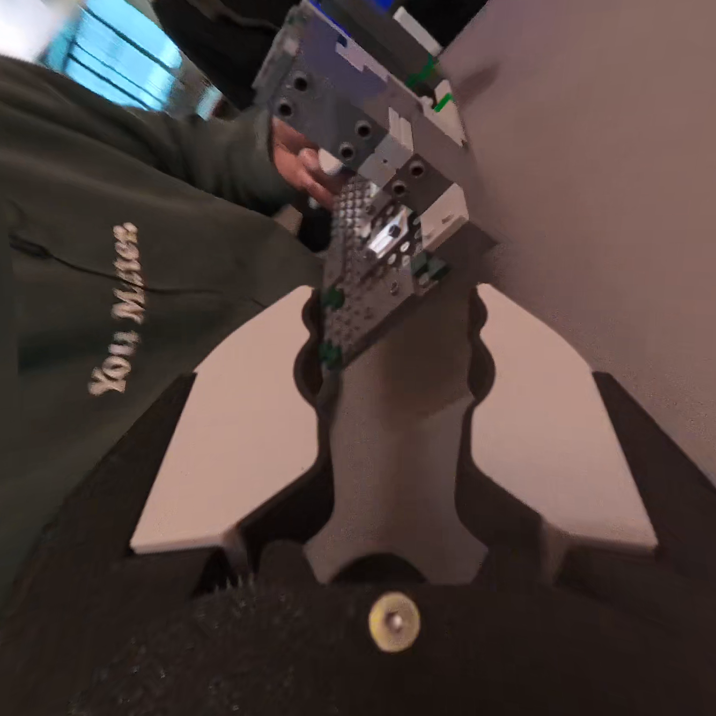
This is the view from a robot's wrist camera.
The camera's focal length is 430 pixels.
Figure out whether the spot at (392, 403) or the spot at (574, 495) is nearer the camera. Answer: spot at (574, 495)
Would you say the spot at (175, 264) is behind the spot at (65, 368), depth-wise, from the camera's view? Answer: Yes.
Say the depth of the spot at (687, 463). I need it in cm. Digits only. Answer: 7.0
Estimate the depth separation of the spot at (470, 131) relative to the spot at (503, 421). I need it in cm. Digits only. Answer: 22.3
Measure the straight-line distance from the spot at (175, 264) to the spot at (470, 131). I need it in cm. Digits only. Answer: 23.8
